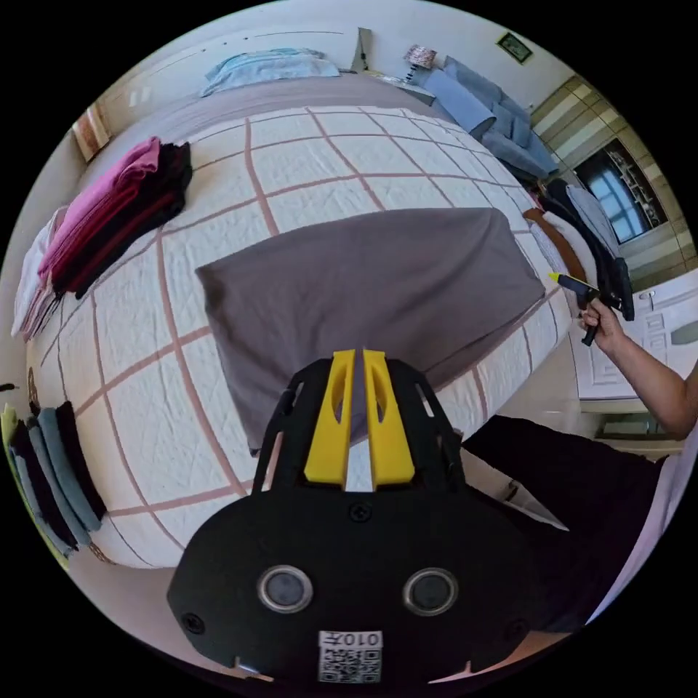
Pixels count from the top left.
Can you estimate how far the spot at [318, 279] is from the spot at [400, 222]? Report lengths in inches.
7.0
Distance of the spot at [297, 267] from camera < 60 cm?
yes
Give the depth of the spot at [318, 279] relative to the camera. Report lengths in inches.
9.7
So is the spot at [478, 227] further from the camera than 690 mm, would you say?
no
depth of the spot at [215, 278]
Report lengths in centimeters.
22.5
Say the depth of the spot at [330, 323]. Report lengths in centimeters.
24.7
